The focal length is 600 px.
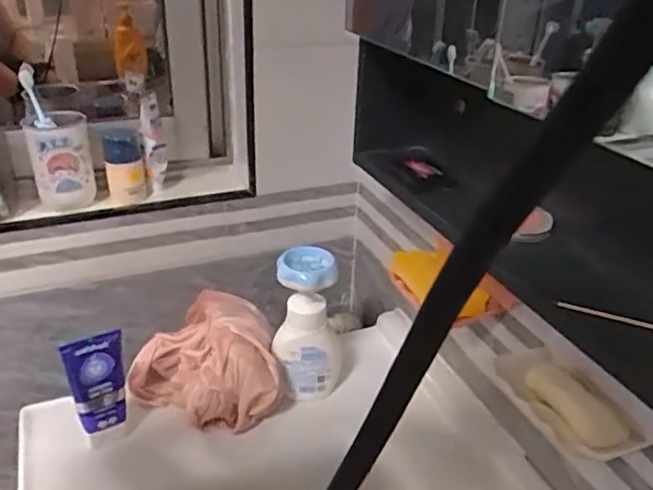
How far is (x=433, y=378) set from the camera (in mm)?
767

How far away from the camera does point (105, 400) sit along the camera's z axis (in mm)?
638

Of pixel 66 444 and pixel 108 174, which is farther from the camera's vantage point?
pixel 108 174

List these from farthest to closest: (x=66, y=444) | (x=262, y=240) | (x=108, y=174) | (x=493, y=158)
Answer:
(x=262, y=240) > (x=108, y=174) > (x=493, y=158) > (x=66, y=444)

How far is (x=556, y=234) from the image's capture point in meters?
0.524

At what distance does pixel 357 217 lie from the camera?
0.995 meters

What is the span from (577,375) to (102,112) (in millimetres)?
766

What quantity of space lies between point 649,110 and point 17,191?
1.129 meters

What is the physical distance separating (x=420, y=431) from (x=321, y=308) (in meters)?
0.191

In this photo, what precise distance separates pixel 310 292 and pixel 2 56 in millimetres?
1224

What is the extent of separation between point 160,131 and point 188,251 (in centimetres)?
17.8

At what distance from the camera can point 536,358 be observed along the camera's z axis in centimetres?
56.9

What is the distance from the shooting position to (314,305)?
707 mm

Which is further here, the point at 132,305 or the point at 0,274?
the point at 132,305

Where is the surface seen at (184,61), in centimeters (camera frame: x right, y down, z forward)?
(-21.0, -27.1, 89.1)

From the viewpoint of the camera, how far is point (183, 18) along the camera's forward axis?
849 mm

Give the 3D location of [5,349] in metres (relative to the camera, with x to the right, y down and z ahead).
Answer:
(-0.447, 0.145, 0.838)

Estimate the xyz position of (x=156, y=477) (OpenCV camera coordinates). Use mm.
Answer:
(-179, 246, 636)

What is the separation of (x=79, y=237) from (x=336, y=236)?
403 mm

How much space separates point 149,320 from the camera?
2.963ft

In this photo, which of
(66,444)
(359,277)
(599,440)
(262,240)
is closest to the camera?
(599,440)

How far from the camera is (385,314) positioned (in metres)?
0.888

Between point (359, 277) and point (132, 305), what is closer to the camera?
point (132, 305)
